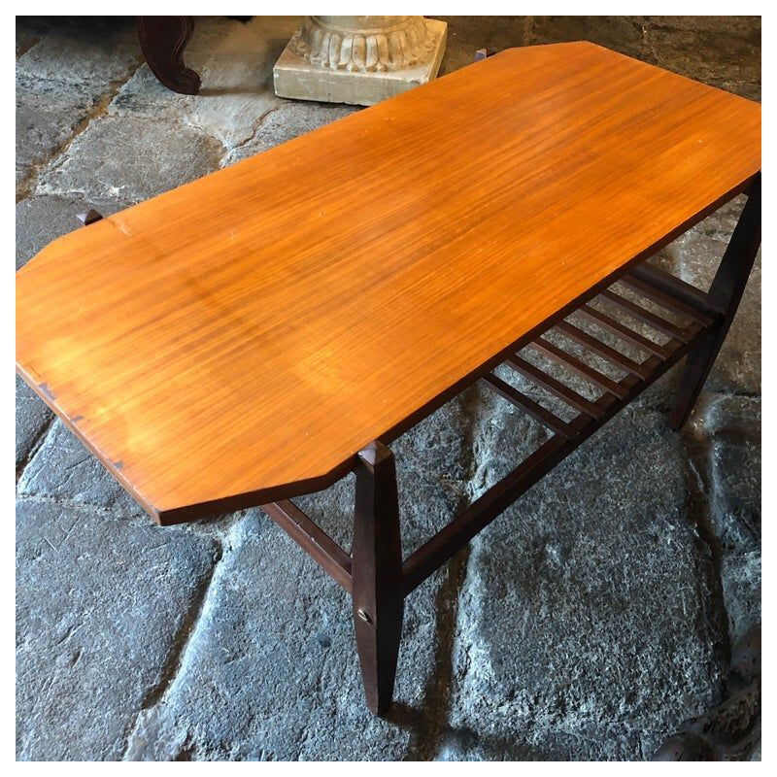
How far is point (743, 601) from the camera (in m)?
2.111
